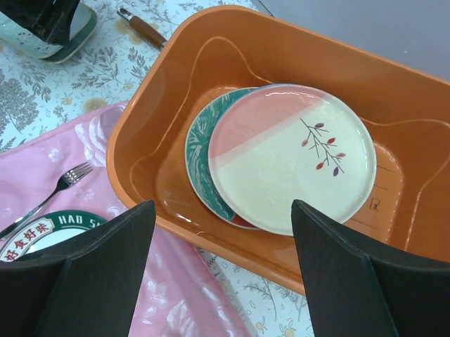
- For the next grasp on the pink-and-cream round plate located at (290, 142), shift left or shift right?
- Right, as far as I can tell.
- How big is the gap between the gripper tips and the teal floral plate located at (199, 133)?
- It's 266 millimeters.
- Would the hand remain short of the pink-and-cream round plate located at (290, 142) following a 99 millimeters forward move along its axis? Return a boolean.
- true
